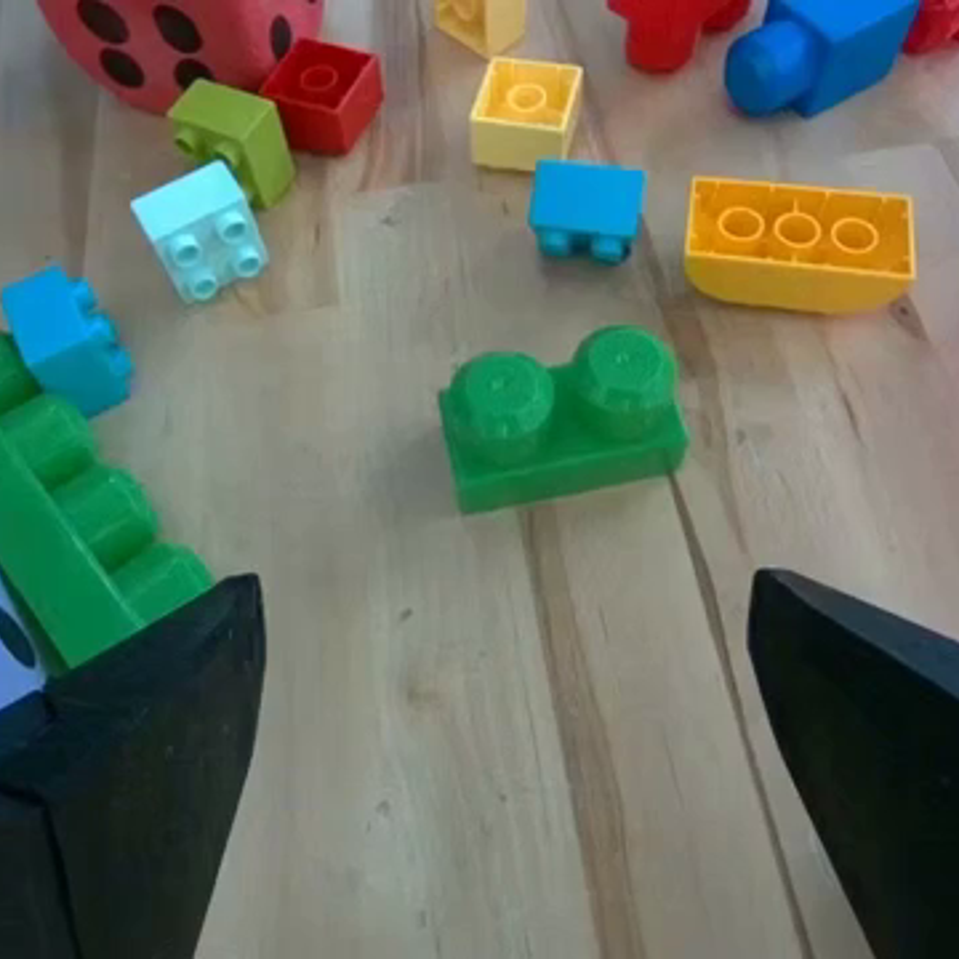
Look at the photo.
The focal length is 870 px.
the yellow brick at (797, 249) est. width (inches): 1.4
the yellow brick at (797, 249) maximum length (inches): 2.5
the green brick at (560, 430) ↔ the yellow brick at (797, 249) distance (inches): 3.7
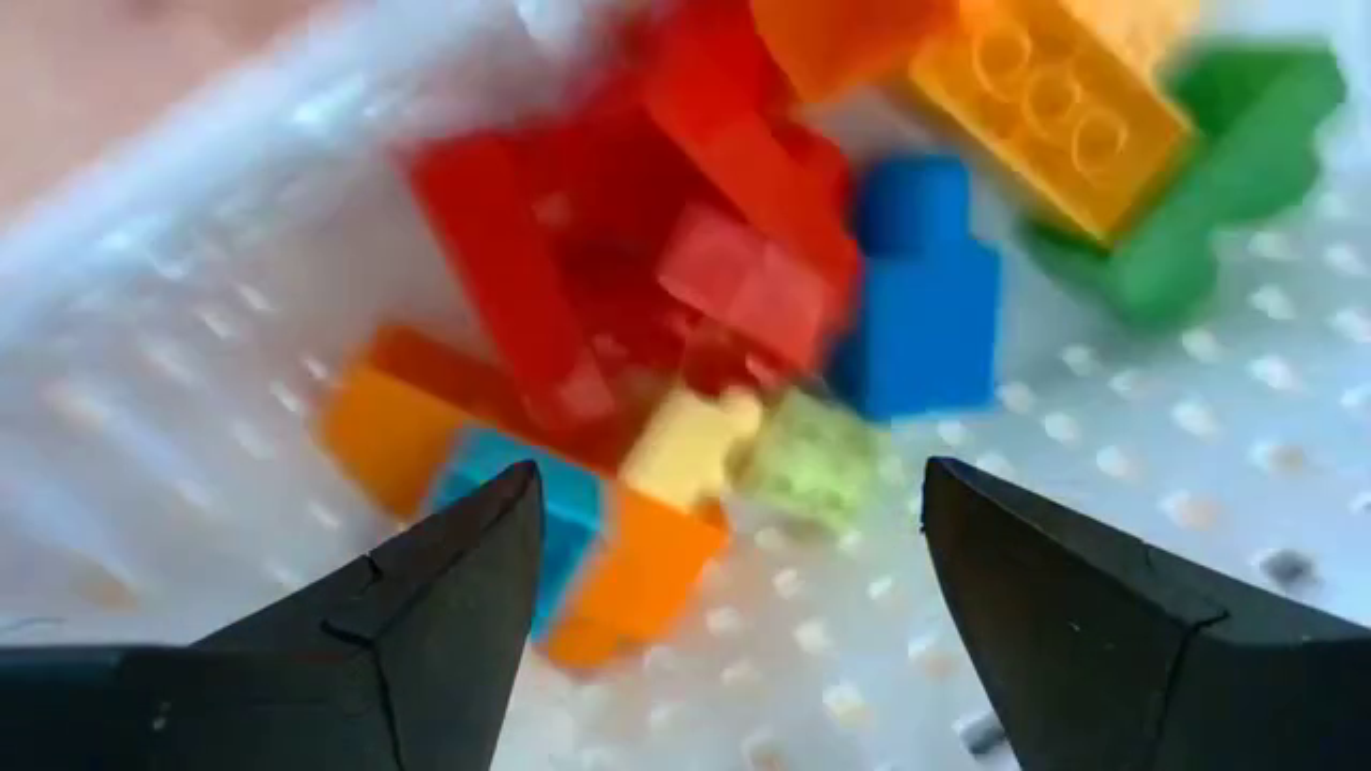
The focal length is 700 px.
the small blue brick at (911, 367) maximum length (inches): 2.2
